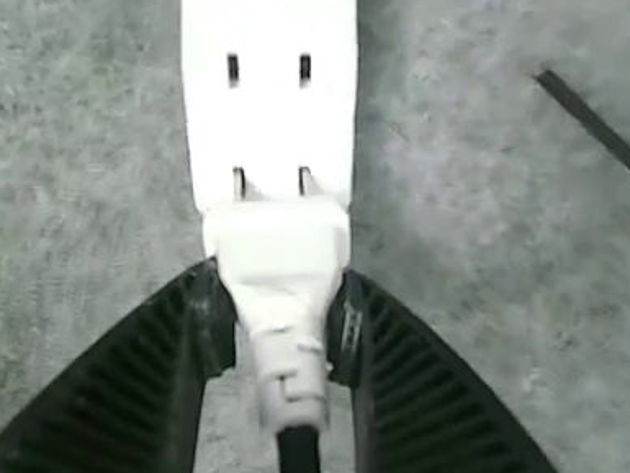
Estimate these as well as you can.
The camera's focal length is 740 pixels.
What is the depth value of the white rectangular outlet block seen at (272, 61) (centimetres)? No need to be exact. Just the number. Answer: 12
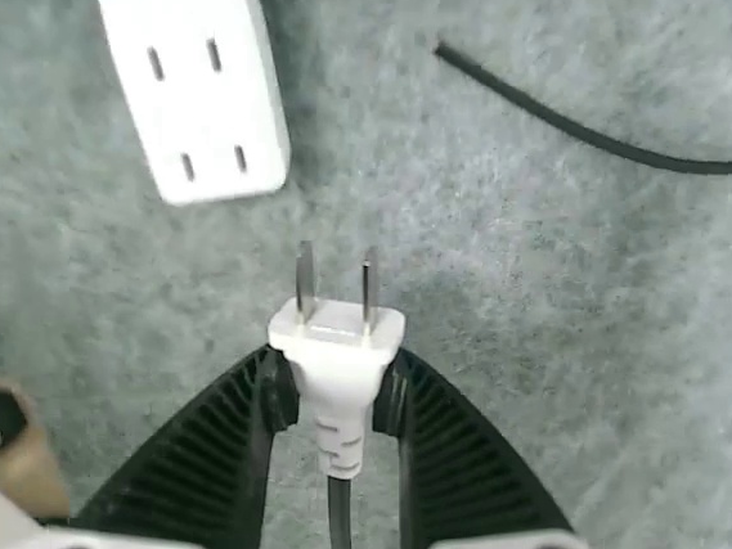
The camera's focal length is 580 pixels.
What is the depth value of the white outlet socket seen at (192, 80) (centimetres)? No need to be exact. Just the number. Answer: 12
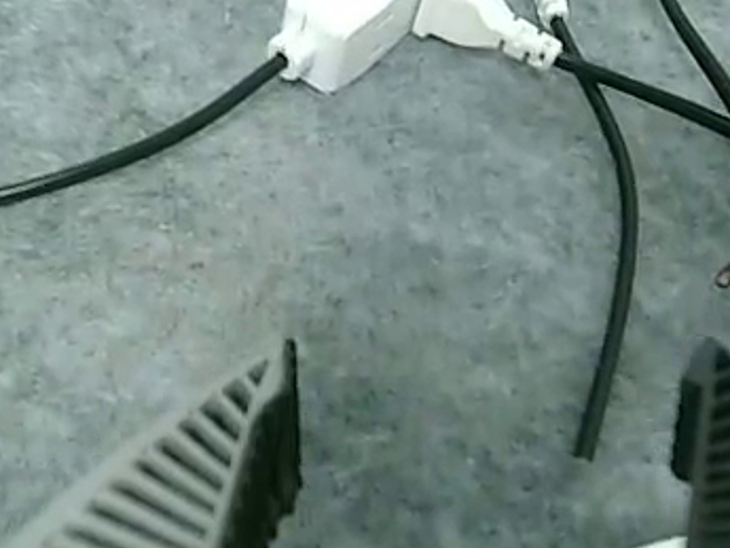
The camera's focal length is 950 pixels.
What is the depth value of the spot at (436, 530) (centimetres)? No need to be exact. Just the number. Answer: 19
